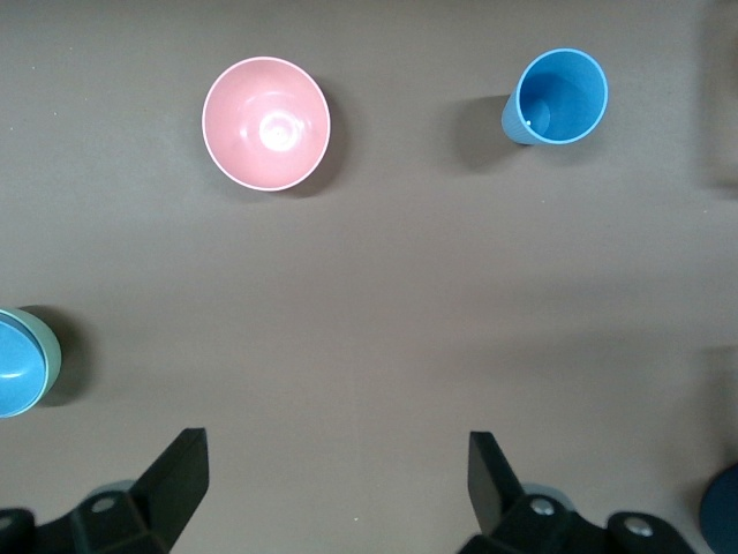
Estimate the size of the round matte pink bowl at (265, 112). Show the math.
Actual span: about 13.6 cm
Edges: (265, 57), (265, 189)
Span in the image = 189 - 57 = 132 px
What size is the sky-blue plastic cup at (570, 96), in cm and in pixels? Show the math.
Actual span: about 8.6 cm
Edges: (510, 96), (607, 96)
Span in the image = 607 - 510 = 97 px
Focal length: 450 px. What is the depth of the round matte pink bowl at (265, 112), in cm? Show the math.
Depth = focal length * actual span / span in the image = 450 * 13.6 / 132 = 46.4 cm
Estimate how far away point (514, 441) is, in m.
0.561
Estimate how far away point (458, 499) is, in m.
0.576
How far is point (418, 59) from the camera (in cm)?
49.9
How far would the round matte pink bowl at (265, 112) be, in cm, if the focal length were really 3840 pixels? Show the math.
Depth = focal length * actual span / span in the image = 3840 * 13.6 / 132 = 395.6 cm
